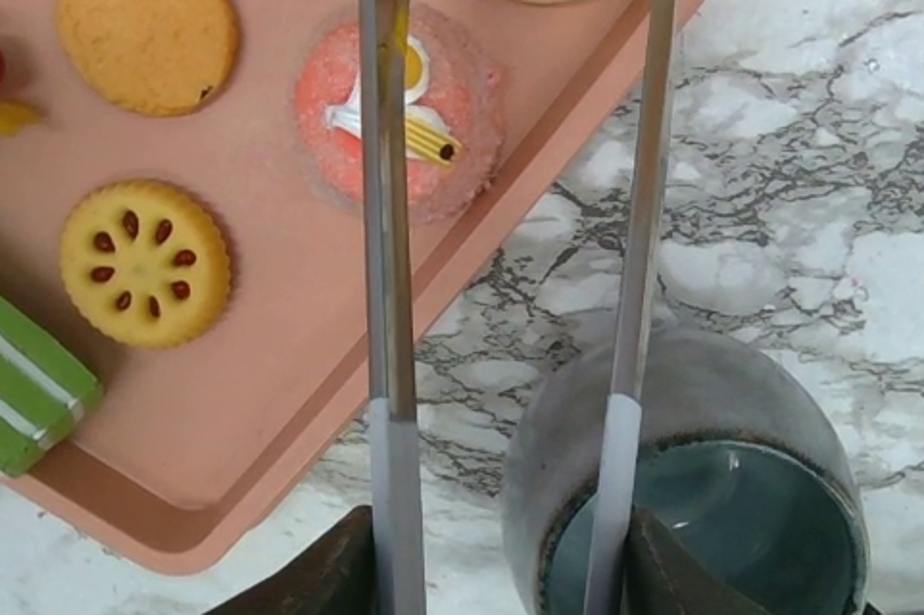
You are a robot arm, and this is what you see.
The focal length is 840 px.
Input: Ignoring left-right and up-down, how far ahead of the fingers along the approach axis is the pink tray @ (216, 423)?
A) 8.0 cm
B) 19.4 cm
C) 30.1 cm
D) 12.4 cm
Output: A)
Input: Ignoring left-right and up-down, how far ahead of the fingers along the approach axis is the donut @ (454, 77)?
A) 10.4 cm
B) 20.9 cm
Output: A)
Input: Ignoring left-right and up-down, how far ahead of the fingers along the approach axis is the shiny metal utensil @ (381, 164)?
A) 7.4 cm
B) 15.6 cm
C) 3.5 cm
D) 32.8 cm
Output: C)
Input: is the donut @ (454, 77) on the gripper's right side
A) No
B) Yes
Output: A)
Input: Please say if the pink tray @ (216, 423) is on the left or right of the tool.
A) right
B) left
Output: B)
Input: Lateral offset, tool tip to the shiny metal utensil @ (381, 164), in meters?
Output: 0.018 m left
